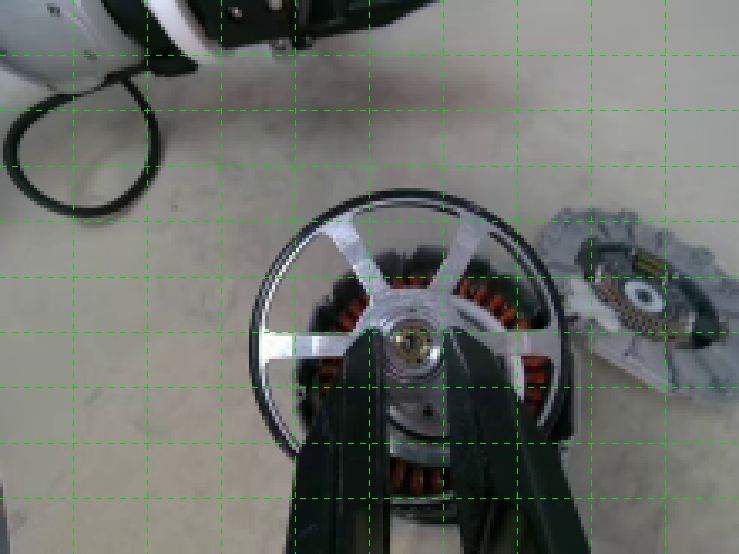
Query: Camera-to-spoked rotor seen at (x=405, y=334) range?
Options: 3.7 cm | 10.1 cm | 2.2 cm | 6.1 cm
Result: 10.1 cm
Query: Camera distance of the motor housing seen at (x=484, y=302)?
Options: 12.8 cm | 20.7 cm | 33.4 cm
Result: 12.8 cm
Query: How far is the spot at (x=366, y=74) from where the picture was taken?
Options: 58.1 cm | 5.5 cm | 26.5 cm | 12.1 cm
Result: 26.5 cm
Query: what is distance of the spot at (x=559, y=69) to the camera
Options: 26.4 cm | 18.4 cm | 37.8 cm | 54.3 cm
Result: 26.4 cm
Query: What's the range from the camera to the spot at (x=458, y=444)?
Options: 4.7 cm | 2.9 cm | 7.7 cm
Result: 7.7 cm
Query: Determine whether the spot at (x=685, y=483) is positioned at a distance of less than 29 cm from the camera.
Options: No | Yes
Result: Yes
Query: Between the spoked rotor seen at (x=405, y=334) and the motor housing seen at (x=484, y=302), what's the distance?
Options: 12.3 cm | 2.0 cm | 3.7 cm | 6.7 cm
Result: 3.7 cm
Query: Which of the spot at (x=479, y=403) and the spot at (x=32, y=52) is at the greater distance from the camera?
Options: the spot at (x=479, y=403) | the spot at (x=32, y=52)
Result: the spot at (x=32, y=52)
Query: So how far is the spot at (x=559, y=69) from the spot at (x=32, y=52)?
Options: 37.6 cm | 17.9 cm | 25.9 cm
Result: 25.9 cm
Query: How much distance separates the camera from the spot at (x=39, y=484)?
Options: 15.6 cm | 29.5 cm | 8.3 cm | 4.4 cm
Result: 15.6 cm
